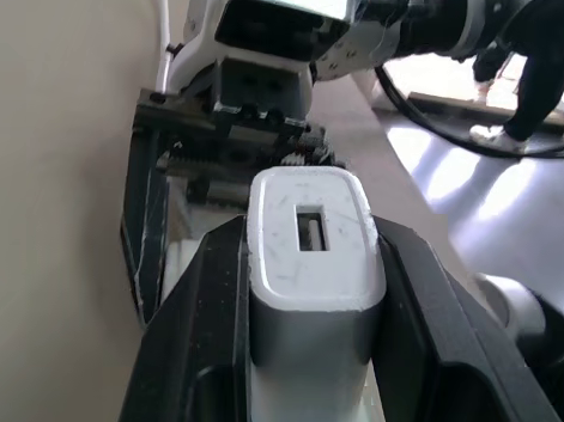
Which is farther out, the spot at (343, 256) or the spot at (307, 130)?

The spot at (307, 130)

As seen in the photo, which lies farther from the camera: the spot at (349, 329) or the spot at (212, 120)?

The spot at (212, 120)

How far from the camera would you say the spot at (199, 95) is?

0.188 m

